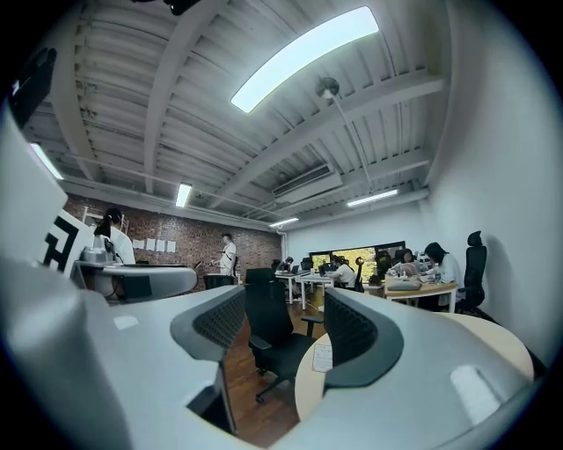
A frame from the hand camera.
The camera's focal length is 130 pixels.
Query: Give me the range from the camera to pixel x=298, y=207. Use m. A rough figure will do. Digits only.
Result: 4.7
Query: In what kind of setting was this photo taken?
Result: The photo was taken indoors in what appears to be an open-plan office or workspace with people at desks.
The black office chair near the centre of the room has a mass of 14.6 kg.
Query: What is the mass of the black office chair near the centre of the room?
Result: The black office chair has a mass of 14.6 kg.
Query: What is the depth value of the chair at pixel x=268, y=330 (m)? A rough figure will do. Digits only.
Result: 1.0
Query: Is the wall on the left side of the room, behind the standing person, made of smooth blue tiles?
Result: No, the wall behind the standing person is made of reddish-brown brick.
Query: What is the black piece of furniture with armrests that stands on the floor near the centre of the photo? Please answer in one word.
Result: Chair.
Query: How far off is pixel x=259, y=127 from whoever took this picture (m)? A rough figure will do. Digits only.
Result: 1.6
